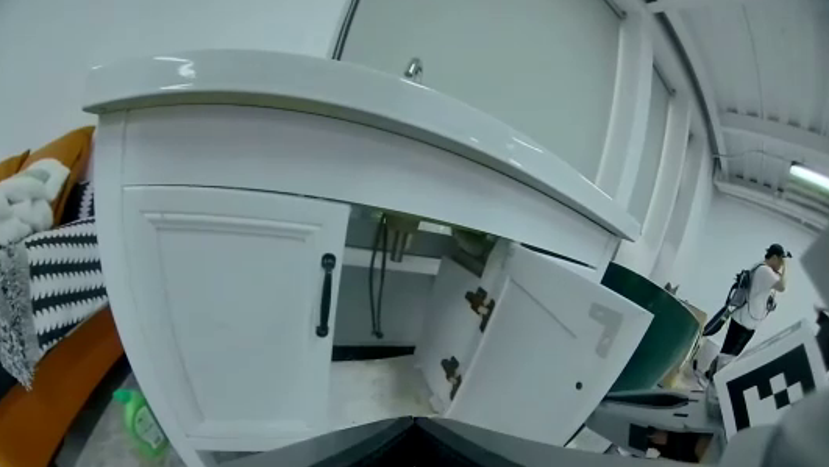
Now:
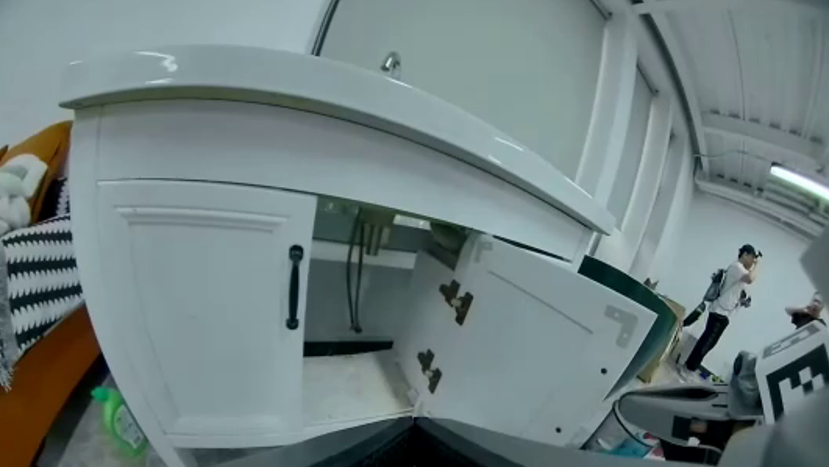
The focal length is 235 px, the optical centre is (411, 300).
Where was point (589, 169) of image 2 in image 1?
[609, 171]
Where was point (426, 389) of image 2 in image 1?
[448, 396]
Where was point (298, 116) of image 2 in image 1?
[322, 124]
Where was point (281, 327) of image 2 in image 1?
[310, 334]
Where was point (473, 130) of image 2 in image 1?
[496, 134]
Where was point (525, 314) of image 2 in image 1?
[551, 320]
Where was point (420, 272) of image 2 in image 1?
[444, 278]
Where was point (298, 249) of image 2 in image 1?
[331, 257]
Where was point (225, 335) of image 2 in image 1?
[250, 340]
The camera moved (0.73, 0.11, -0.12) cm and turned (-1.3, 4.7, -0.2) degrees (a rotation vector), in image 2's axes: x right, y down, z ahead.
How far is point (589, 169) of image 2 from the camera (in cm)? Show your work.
Match in image 1: (609, 171)
Lens distortion: too large to triangulate
Estimated depth ≈ 118.9 cm
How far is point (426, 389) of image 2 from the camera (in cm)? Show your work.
Match in image 1: (448, 396)
Lens distortion: small
Without the rotation = (448, 396) rotated by (1.3, -4.7, 0.2) degrees = (428, 389)
Disparity in x = 428 − 426 = 2 px, too small to triangulate
Estimated depth ≈ 52.8 cm
